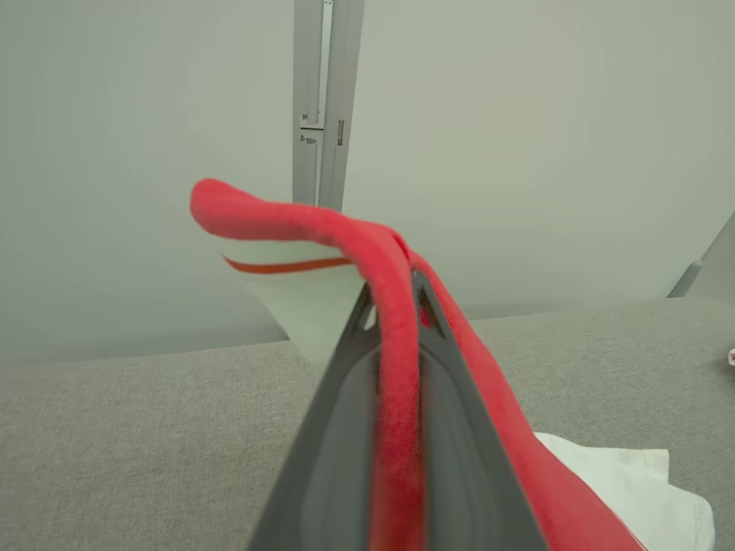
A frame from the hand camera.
Operator: Pixel (142, 516) — depth? Answer in inches. Digits only.
Robot: 8.8
Operator: How far does the camera sit from pixel (37, 418)? Answer in inches. Digits only.
Robot: 10.6
Operator: What's the distance between pixel (178, 190) and pixel (502, 184)? Answer in inches. Digits only.
Robot: 19.7
Operator: Tell me how far into the scene pixel (423, 247) sits, measured from the camera. Answer in inches. Digits only.
Robot: 26.0
Operator: At what distance from the camera does pixel (502, 184) appear? Answer in inches. Digits only.
Robot: 24.6
Operator: Answer this for the image: pixel (106, 42) closer to the camera than pixel (178, 190)? Answer yes or no.
Robot: Yes
